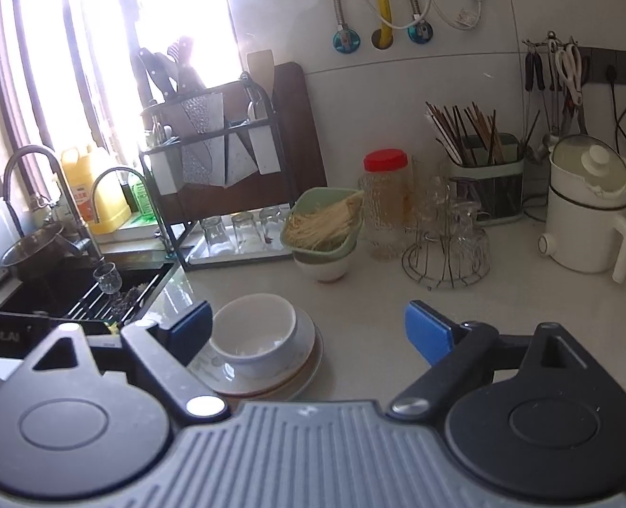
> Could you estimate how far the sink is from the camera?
The estimated depth of the sink from the camera is 79.1 centimeters.
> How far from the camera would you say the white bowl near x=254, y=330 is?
Seen from the camera, the white bowl near x=254, y=330 lies at a depth of 48.7 centimeters.
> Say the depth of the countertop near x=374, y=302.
In this image, the depth of the countertop near x=374, y=302 is roughly 56.8 centimeters.
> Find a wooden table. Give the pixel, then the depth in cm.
No wooden table in view, so I can't say.
